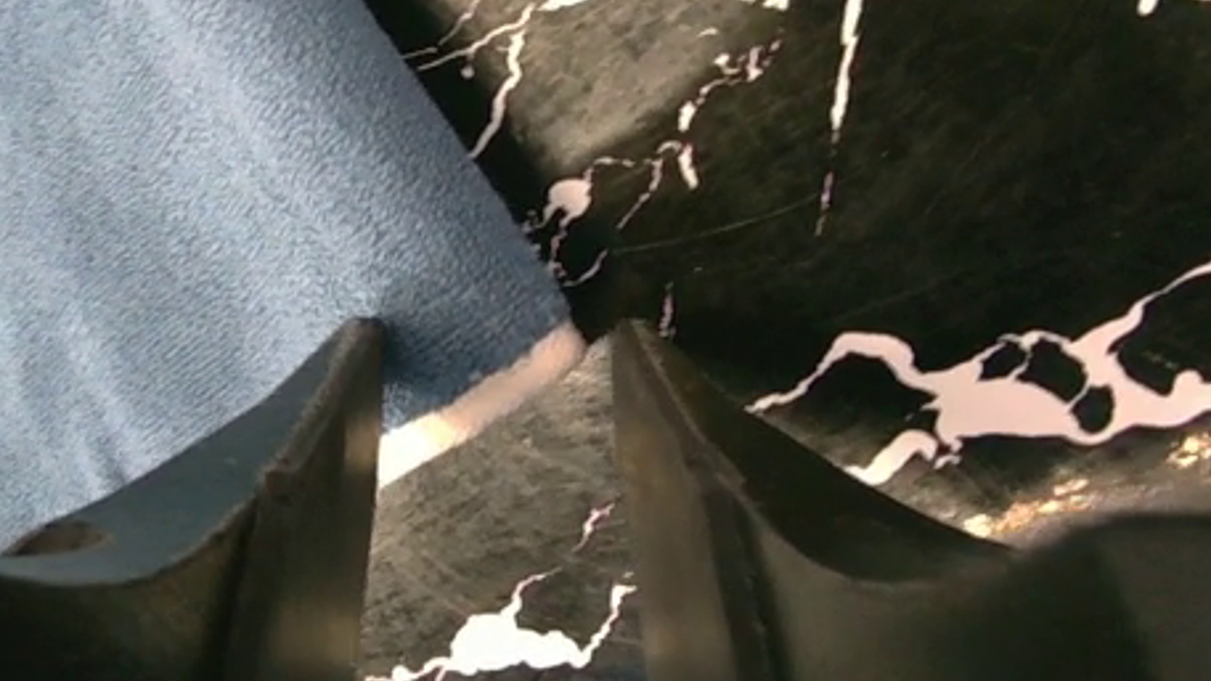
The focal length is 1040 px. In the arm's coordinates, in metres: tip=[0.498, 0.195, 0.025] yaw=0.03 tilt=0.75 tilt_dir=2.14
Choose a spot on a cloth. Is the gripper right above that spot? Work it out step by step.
Cloth: pixel (41, 141)
Spot straight below the gripper: (502, 335)
Gap right in the picture ≈ -0.097 m
Gap up in the picture ≈ 0.021 m
Picture right, in the arm's axes = (cos(yaw), sin(yaw)) = (cos(0.03), sin(0.03)) = (1.000, 0.030)
Picture up, in the arm's axes = (-sin(yaw), cos(yaw)) = (-0.030, 1.000)
Move = gap right · picture right + gap up · picture up = -0.097 · (1.000, 0.030) + 0.021 · (-0.030, 1.000) = (-0.098, 0.018) m
New position = tip + move = (0.498, 0.195) + (-0.098, 0.018) = (0.400, 0.213) m
Distance to move = √((-0.098)² + 0.018²) = 0.100 m
Lined up (within 0.02 m)? 0.100 ≥ 0.02, so no
